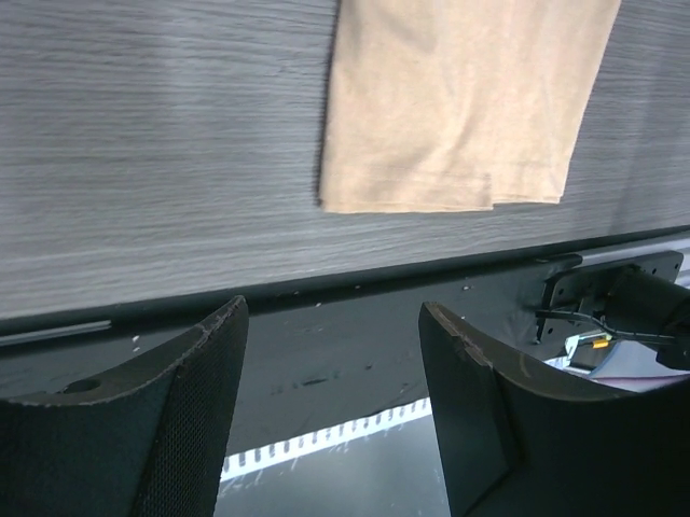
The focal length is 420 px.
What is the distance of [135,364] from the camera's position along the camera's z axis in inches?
3.58

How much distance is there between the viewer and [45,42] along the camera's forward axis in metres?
0.168

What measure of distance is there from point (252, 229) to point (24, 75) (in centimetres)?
11.8

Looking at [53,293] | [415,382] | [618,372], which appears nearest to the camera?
[53,293]

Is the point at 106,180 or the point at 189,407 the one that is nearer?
the point at 189,407

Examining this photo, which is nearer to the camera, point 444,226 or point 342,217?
point 342,217

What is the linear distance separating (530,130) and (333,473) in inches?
11.86

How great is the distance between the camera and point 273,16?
0.659 ft

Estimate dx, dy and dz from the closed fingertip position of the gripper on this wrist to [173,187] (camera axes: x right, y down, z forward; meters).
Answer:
(-0.083, -0.055, 0.060)

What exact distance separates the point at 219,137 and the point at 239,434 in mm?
192

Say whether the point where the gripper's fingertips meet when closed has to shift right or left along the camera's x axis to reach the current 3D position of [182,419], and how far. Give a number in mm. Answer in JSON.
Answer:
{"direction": "left", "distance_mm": 31}

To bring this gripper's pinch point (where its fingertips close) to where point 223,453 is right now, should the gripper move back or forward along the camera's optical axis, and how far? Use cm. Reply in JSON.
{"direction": "back", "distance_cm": 2.8}

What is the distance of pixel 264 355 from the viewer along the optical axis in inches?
10.58

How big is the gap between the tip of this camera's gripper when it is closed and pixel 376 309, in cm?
14.9

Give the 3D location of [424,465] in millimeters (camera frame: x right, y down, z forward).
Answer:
(74, 193, 396)

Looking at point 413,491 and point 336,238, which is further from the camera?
point 413,491

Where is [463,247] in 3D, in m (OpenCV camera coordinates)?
(0.087, -0.010, 0.313)

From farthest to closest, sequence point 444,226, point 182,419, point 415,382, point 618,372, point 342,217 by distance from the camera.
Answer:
point 618,372 → point 415,382 → point 444,226 → point 342,217 → point 182,419

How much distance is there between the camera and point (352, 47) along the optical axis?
8.71 inches

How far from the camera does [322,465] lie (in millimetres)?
331

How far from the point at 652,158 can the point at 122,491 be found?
0.453m

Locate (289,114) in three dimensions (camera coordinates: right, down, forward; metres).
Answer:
(-0.030, -0.077, 0.221)

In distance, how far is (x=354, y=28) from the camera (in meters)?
0.218

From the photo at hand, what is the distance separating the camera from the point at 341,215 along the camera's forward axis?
0.259 meters

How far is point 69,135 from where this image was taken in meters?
0.183

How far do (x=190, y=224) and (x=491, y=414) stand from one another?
182 millimetres

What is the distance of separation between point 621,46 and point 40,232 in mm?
389
